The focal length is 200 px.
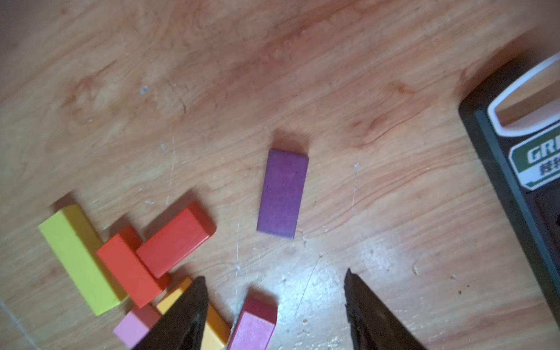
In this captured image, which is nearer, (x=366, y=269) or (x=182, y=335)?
(x=182, y=335)

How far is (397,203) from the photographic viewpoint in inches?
6.25

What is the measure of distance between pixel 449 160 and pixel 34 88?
1.119 ft

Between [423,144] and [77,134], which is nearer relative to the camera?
[423,144]

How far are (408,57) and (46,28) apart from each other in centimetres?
28.6

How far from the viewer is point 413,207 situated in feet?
0.519

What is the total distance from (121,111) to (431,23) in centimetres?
24.0

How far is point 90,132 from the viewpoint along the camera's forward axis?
0.174m

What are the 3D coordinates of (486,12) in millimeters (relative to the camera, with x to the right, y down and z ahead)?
(134, -98, 133)

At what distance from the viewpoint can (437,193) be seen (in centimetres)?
15.4

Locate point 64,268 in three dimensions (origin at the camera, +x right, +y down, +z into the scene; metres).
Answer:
(-0.209, 0.085, 0.197)

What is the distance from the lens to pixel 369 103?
149 mm

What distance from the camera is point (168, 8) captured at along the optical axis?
153mm

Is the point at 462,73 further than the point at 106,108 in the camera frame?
No

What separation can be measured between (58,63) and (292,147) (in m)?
0.207

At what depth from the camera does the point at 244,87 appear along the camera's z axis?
0.156 metres

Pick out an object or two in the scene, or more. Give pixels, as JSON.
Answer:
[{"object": "dark labelled box", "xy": [529, 188]}]

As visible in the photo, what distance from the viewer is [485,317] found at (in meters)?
0.166
